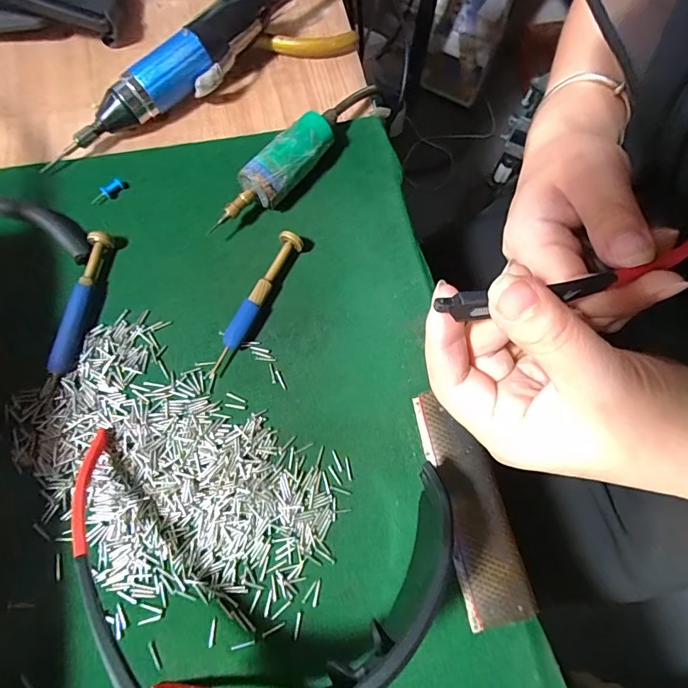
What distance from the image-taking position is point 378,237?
0.930ft

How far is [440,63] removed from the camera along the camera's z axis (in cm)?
122.0

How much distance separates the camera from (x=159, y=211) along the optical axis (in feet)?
0.94

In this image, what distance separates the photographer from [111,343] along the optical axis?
255 mm

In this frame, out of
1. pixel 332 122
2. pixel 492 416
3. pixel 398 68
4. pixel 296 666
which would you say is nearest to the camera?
pixel 492 416

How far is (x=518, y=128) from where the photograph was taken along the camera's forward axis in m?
0.90

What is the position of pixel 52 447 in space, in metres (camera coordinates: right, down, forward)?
(-0.157, 0.056, 0.237)

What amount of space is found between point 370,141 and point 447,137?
108.4cm

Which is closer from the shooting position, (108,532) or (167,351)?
(108,532)

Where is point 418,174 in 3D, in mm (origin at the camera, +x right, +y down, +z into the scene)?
(210, -478, 1230)

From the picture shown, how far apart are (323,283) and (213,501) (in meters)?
0.14

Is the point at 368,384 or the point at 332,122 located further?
the point at 332,122

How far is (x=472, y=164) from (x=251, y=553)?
1254 mm

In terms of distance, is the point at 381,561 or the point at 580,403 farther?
the point at 381,561

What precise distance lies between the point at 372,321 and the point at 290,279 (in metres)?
0.06

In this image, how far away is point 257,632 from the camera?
0.21 meters

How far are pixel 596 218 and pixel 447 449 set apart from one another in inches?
5.22

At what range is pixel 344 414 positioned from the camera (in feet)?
0.82

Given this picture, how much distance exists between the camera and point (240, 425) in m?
0.24

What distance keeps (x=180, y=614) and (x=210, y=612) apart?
0.57 inches

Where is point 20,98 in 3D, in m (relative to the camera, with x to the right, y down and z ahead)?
(-0.229, -0.174, 0.311)

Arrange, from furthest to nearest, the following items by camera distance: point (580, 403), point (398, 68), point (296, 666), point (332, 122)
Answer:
1. point (398, 68)
2. point (332, 122)
3. point (296, 666)
4. point (580, 403)

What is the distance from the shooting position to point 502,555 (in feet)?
0.73
